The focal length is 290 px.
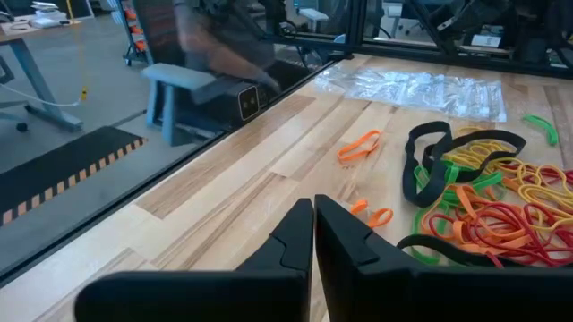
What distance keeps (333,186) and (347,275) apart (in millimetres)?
235

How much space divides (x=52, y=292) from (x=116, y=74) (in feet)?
9.399

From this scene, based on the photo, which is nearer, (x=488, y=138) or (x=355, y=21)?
(x=488, y=138)

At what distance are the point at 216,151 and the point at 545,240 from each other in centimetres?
32.8

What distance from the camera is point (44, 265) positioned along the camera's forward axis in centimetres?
23.5

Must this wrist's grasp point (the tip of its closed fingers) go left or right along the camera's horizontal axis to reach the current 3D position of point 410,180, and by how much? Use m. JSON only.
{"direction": "right", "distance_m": 0.116}

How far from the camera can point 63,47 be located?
3.319m

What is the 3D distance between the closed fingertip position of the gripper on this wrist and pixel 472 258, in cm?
17.6

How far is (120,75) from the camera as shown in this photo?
2.574 metres

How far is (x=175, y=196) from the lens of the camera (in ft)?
0.968

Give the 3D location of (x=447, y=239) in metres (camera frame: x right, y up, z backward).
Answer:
(0.134, -0.065, -0.238)

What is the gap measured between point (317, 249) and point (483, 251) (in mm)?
202

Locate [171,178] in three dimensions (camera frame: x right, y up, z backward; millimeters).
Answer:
(-123, -19, -318)

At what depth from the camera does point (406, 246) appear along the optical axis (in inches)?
9.08

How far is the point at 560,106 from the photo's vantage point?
407 millimetres

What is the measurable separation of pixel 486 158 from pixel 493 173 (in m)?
0.021

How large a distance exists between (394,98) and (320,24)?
461 mm

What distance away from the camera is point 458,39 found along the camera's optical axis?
23.48 inches

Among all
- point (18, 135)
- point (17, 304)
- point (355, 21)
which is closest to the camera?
point (17, 304)

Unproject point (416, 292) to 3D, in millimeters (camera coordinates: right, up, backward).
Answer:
(17, -17, -38)

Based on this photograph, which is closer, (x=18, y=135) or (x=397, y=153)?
(x=397, y=153)

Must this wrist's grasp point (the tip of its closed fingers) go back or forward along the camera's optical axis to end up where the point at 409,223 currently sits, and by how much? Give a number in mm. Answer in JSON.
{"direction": "forward", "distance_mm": 144}

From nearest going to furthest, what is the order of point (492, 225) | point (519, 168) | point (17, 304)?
point (17, 304) < point (492, 225) < point (519, 168)

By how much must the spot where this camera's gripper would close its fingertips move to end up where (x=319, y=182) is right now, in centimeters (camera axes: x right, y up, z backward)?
(2.6, -0.4, -19.3)

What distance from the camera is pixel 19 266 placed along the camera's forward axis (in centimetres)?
23.5

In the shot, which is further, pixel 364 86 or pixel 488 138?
pixel 364 86

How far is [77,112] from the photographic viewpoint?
2.053 m
